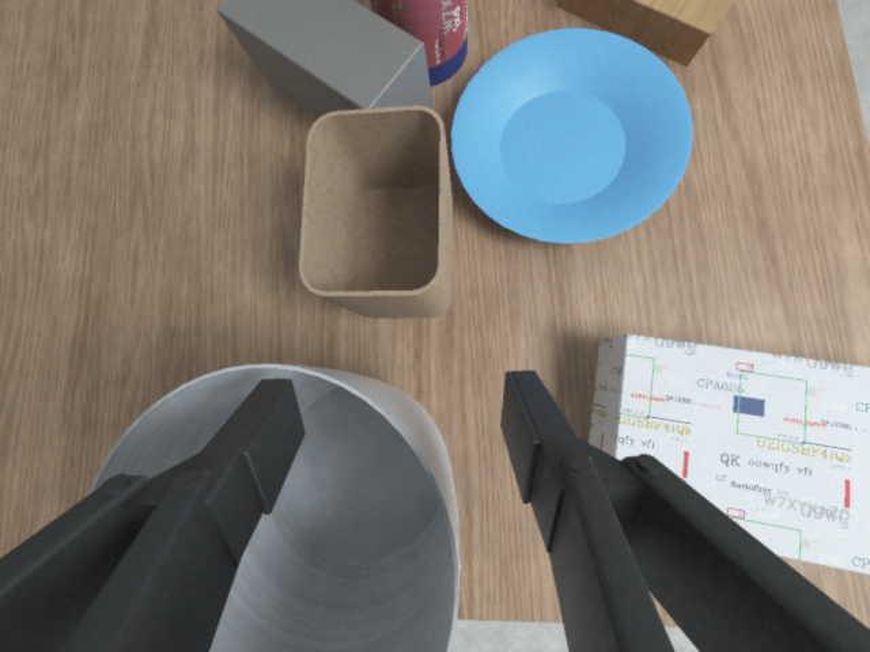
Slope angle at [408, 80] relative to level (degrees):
90
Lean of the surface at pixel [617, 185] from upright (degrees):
62
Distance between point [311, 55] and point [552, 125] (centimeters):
15.4
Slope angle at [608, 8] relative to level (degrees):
90
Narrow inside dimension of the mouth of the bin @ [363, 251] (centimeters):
6.4
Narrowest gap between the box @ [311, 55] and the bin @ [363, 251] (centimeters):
1.2
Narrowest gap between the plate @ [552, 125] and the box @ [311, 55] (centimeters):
1.9
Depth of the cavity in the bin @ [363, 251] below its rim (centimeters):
6.9
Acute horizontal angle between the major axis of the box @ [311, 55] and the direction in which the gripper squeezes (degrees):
40
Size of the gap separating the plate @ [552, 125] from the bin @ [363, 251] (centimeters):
0.7
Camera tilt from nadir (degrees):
9
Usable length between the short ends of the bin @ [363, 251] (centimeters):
8.9
